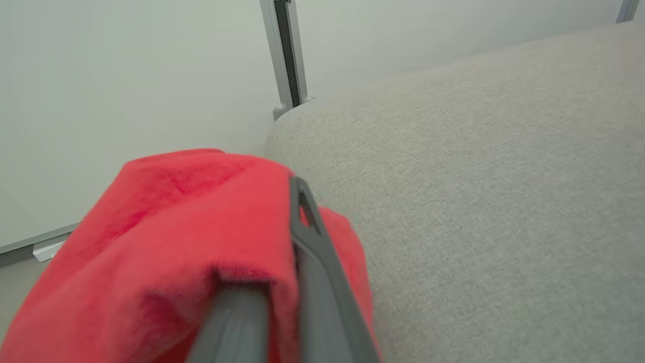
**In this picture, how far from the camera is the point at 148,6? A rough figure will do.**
56 centimeters

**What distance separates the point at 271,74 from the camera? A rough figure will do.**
73 centimeters

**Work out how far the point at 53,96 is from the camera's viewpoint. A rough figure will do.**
58 centimeters

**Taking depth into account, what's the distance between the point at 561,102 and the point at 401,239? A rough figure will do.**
27 centimeters

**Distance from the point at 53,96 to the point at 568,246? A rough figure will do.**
85 centimeters

